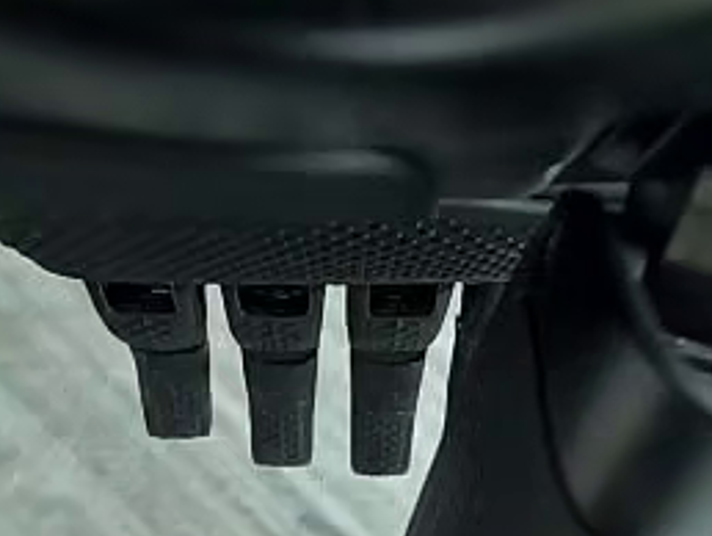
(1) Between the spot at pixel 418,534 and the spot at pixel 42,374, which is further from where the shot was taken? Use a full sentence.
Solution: From the camera's viewpoint, the farther of the spot at pixel 42,374 and the spot at pixel 418,534 is the spot at pixel 42,374.
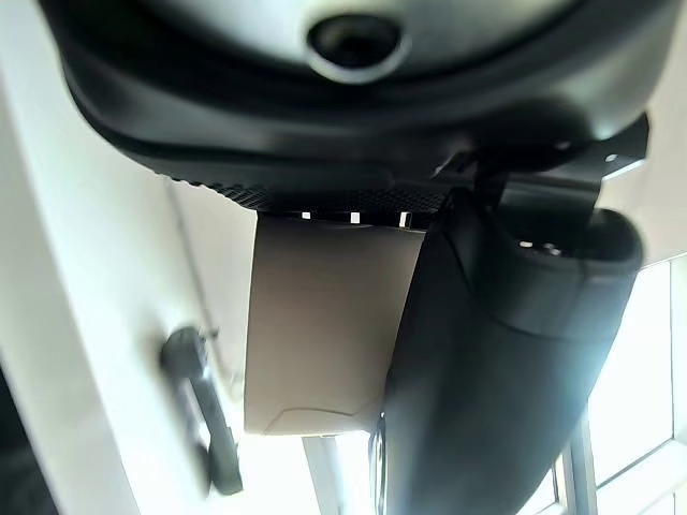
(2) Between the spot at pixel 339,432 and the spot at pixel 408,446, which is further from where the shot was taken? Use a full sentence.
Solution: From the camera's viewpoint, the farther of the spot at pixel 408,446 and the spot at pixel 339,432 is the spot at pixel 339,432.
